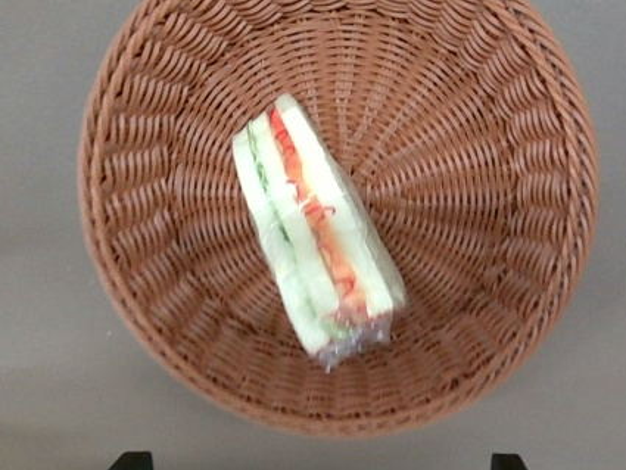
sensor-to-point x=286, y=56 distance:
35.2 cm.
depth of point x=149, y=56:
32.7 cm.
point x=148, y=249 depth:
36.7 cm.
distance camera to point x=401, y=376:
36.8 cm.
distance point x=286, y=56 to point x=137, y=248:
14.7 cm.
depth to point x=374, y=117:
35.0 cm.
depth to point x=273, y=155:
32.0 cm.
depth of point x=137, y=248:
36.2 cm.
